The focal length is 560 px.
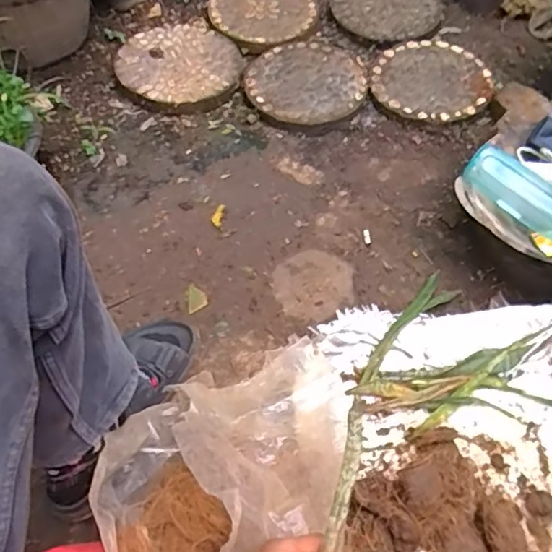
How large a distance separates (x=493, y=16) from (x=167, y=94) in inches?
30.36

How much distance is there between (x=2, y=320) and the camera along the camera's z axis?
0.342m

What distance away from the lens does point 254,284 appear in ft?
2.870

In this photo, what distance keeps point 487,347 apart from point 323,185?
0.406 meters

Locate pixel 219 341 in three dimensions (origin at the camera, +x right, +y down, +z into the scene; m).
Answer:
(-0.082, 0.095, 0.822)

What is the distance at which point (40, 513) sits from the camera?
0.699m

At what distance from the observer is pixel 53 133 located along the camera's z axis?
1035 mm

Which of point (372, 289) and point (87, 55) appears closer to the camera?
point (372, 289)

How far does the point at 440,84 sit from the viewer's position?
3.524 ft

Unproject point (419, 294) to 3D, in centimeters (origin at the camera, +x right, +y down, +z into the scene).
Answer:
(21.9, 2.8, 84.0)

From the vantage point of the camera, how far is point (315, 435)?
663 mm

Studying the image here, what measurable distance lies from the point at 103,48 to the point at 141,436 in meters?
0.842

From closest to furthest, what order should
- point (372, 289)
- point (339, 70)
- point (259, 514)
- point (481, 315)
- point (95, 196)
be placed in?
point (259, 514)
point (481, 315)
point (372, 289)
point (95, 196)
point (339, 70)

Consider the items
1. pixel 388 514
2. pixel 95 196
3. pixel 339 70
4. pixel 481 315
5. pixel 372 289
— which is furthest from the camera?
pixel 339 70

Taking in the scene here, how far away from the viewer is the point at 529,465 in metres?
0.723

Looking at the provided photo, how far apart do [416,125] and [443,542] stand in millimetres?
715

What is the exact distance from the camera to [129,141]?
40.66 inches

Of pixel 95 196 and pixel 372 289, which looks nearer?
pixel 372 289

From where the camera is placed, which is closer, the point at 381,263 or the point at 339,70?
the point at 381,263

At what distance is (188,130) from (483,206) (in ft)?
1.833

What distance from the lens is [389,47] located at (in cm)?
113.9

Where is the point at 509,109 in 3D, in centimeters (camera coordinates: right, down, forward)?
(43.4, -30.9, 100.0)

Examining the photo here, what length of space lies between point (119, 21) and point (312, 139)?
0.530 metres
